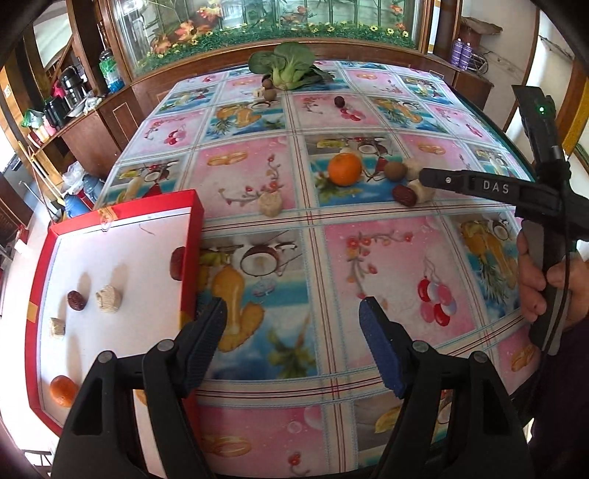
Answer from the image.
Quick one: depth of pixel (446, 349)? 13.2 cm.
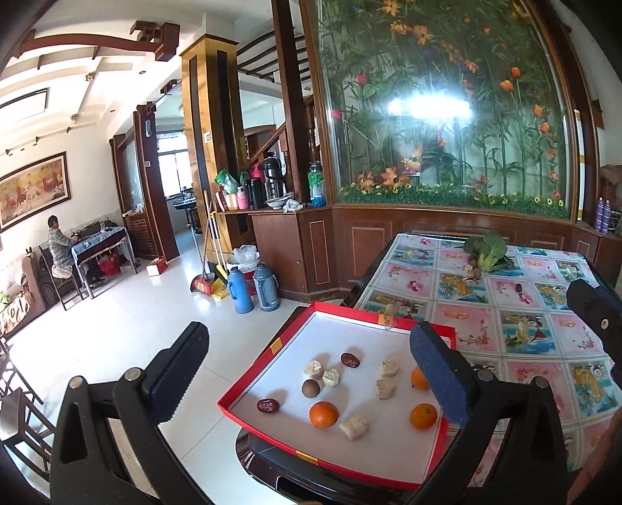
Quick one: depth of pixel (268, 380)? 29.5 cm.
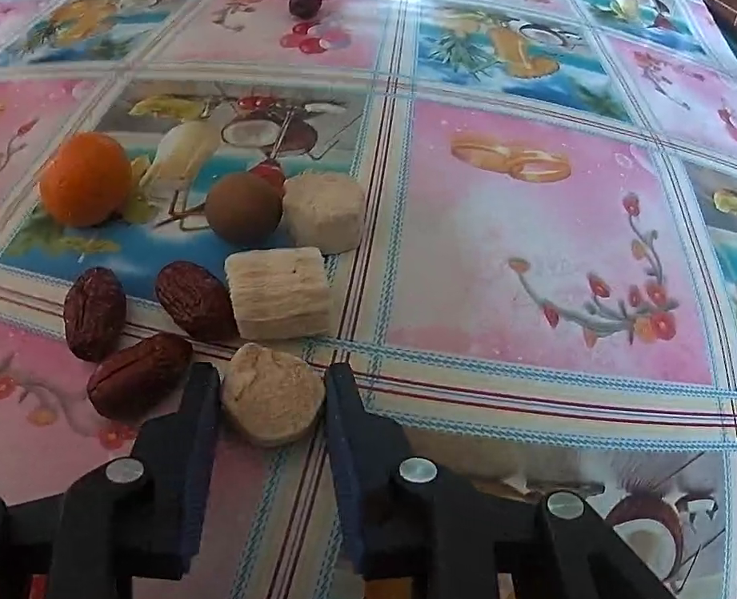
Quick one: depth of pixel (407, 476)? 8.0 cm.
